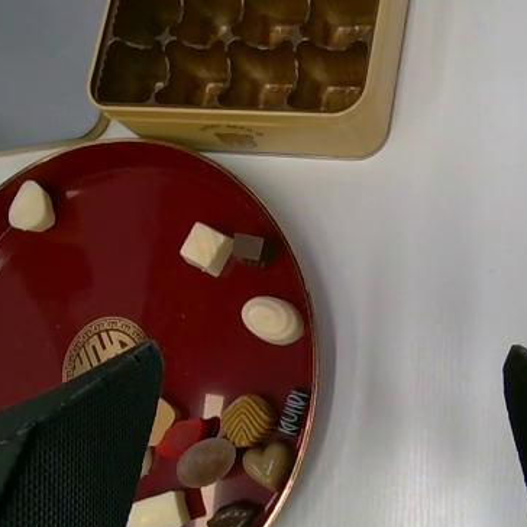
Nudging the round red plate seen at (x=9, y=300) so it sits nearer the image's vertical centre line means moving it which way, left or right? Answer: right
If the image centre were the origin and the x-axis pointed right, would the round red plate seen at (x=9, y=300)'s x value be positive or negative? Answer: negative
